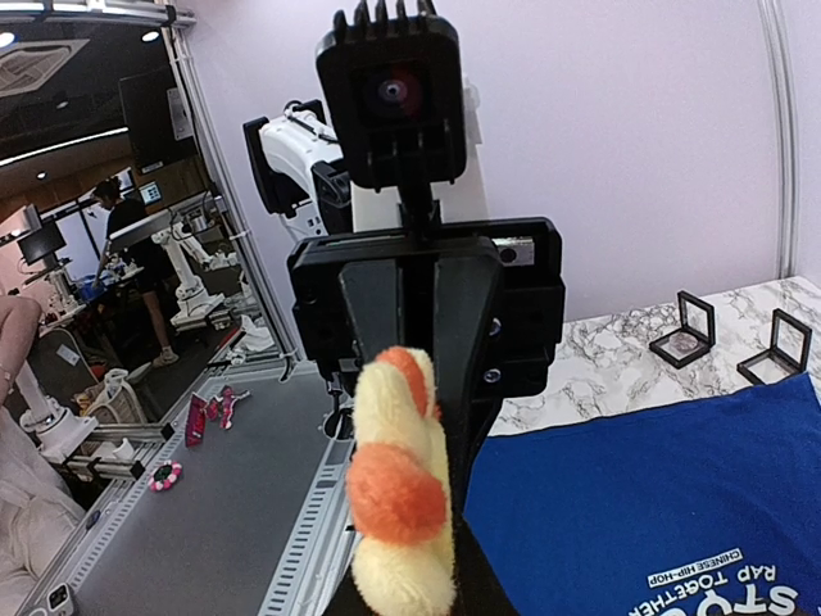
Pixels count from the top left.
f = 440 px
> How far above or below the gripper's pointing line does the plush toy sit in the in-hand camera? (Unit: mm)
Up: 44 millimetres
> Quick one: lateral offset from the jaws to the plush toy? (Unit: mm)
Left: 3 millimetres
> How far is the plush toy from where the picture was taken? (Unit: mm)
Approximately 54 millimetres
